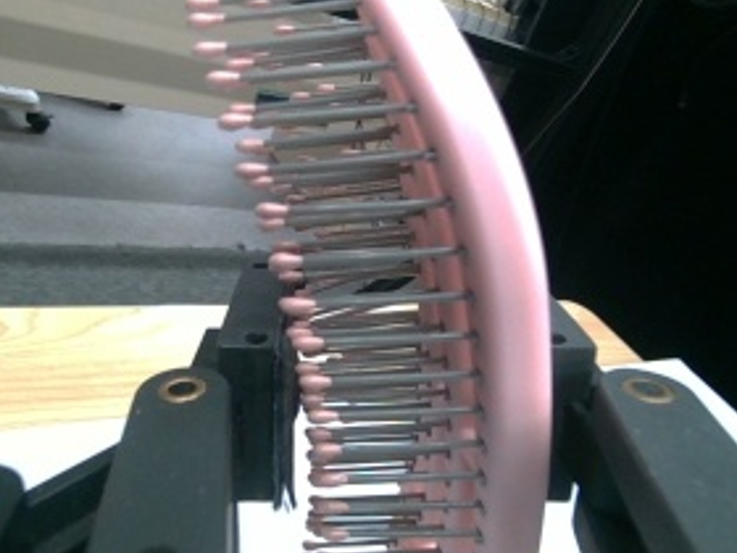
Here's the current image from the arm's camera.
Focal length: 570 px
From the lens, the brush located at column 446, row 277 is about 78 mm away.
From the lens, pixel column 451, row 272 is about 77 mm away.
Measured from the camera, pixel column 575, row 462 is 81 mm away.
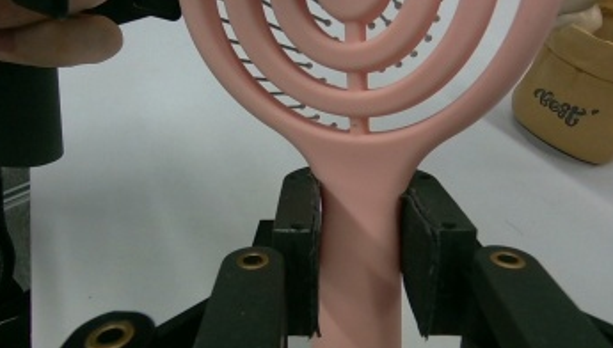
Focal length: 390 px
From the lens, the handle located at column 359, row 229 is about 88 mm away.
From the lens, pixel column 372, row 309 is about 87 mm away.
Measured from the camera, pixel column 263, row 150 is 281 mm away.
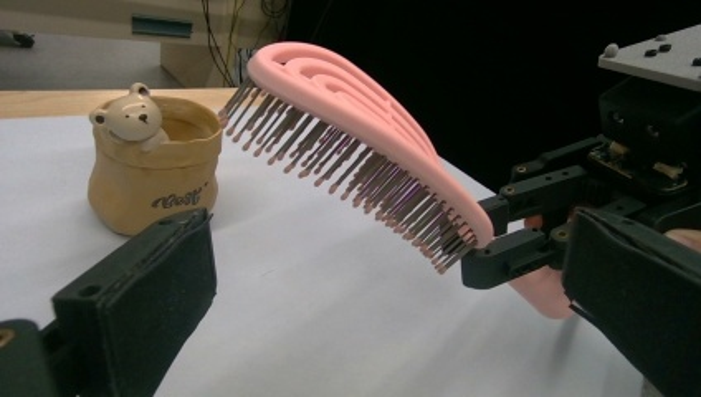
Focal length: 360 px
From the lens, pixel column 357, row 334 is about 249 mm away.
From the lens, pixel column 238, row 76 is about 1639 mm away.
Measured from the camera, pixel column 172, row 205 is 247 mm away.
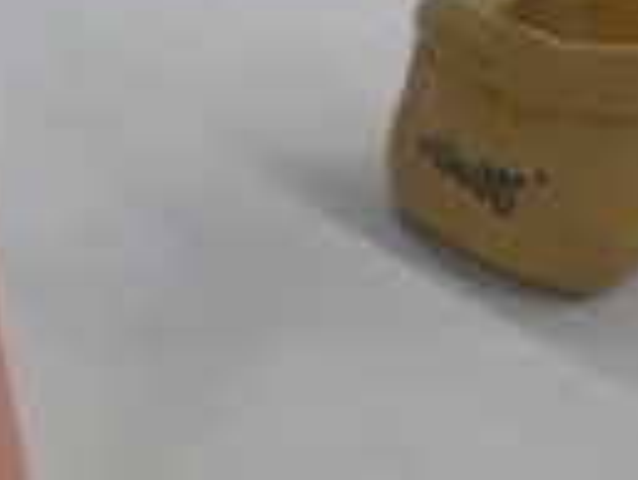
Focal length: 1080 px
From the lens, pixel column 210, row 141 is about 365 mm away.
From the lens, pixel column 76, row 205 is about 338 mm away.
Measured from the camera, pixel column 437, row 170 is 301 mm away.
